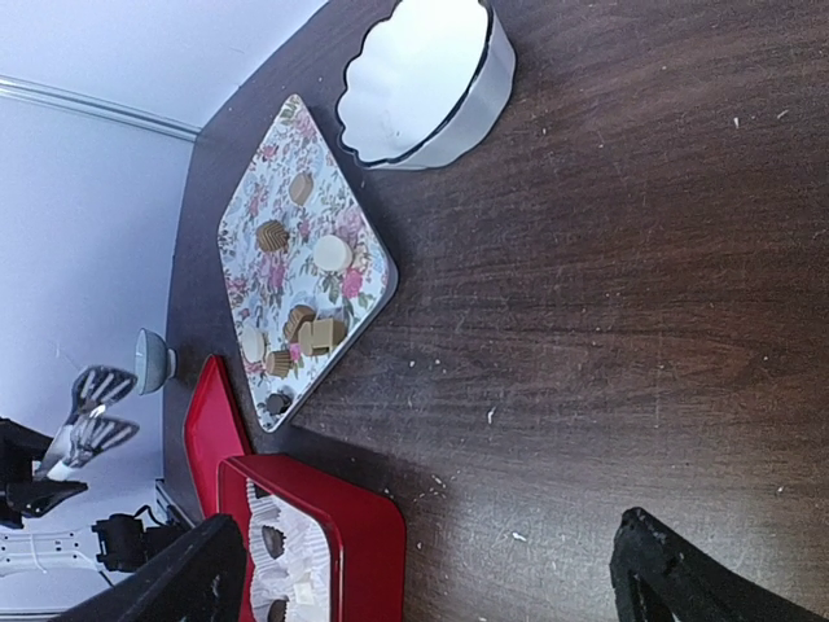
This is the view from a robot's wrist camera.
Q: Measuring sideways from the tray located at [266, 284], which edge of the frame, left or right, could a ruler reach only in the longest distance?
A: right
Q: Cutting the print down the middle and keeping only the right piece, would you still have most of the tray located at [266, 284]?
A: no
